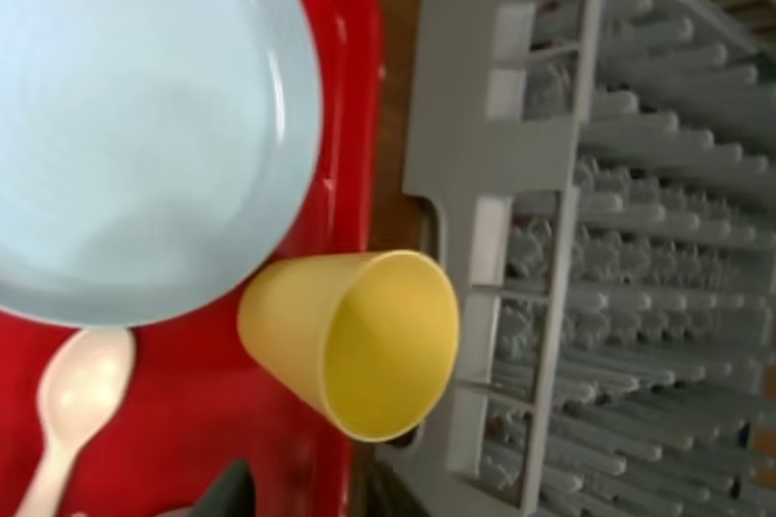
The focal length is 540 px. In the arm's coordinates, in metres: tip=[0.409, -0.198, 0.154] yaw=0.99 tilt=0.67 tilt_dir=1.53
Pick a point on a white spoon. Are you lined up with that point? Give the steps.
White spoon: at (88, 370)
Where the gripper would land if lowered straight down: (106, 337)
Gap right in the picture ≈ -0.007 m
Gap up in the picture ≈ -0.013 m
Picture right, in the arm's axes = (cos(yaw), sin(yaw)) = (cos(0.99), sin(0.99)) = (0.549, 0.836)
Picture up, in the arm's axes = (-sin(yaw), cos(yaw)) = (-0.836, 0.549)
Move = gap right × picture right + gap up × picture up = -0.007 × (0.549, 0.836) + (-0.013) × (-0.836, 0.549) = (0.007, -0.013) m
Goal = tip + move = (0.409, -0.198) + (0.007, -0.013) = (0.416, -0.211) m
Distance to move = √(0.007² + (-0.013)²) = 0.015 m
Lined up (within 0.02 m)? 0.015 < 0.02, so yes
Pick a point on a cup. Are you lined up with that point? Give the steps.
Cup: at (349, 321)
Where the gripper would land if lowered straight down: (106, 337)
Gap right in the picture ≈ 0.116 m
Gap up in the picture ≈ -0.003 m
Picture right, in the arm's axes = (cos(yaw), sin(yaw)) = (cos(0.99), sin(0.99)) = (0.549, 0.836)
Picture up, in the arm's axes = (-sin(yaw), cos(yaw)) = (-0.836, 0.549)
Move = gap right × picture right + gap up × picture up = 0.116 × (0.549, 0.836) + (-0.003) × (-0.836, 0.549) = (0.066, 0.095) m
Goal = tip + move = (0.409, -0.198) + (0.066, 0.095) = (0.475, -0.103) m
Distance to move = √(0.066² + 0.095²) = 0.116 m
Lined up (within 0.02 m)? 0.116 ≥ 0.02, so no
